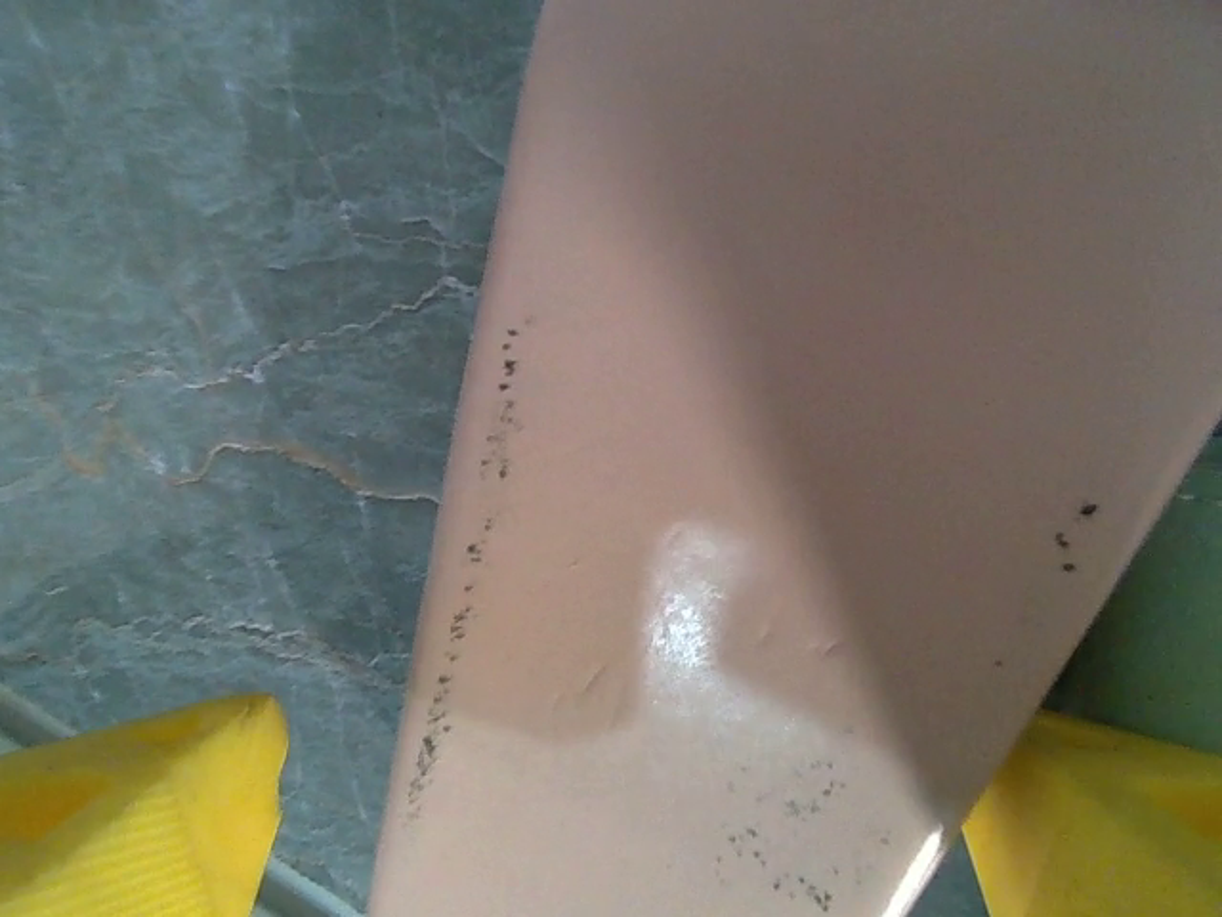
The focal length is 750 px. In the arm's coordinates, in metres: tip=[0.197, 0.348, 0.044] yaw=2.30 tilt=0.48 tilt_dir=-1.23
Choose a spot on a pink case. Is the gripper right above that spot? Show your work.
Pink case: pixel (802, 383)
Where the gripper would land: (621, 733)
Offset right in the picture ≈ 0.020 m
Offset up in the picture ≈ 0.046 m
Picture right, in the arm's axes = (cos(yaw), sin(yaw)) = (cos(2.30), sin(2.30)) = (-0.666, 0.746)
Picture up, in the arm's axes = (-sin(yaw), cos(yaw)) = (-0.746, -0.666)
Move = offset right × picture right + offset up × picture up = 0.020 × (-0.666, 0.746) + 0.046 × (-0.746, -0.666) = (-0.048, -0.016) m
Target = tip + move = (0.197, 0.348) + (-0.048, -0.016) = (0.149, 0.332) m
Length of the move = √((-0.048)² + (-0.016)²) = 0.051 m
Lined up (within 0.02 m)? 0.051 ≥ 0.02, so no
